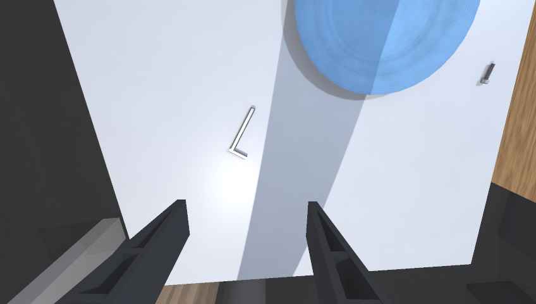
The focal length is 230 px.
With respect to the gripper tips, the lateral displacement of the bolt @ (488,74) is 29.7cm to the right.
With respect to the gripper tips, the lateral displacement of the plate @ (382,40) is 15.0cm to the right.
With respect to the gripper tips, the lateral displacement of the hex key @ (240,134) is 3.5cm to the left.
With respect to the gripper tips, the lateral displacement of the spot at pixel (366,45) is 13.1cm to the right.
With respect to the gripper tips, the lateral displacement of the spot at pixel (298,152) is 5.0cm to the right.
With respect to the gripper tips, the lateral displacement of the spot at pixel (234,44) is 3.8cm to the left.
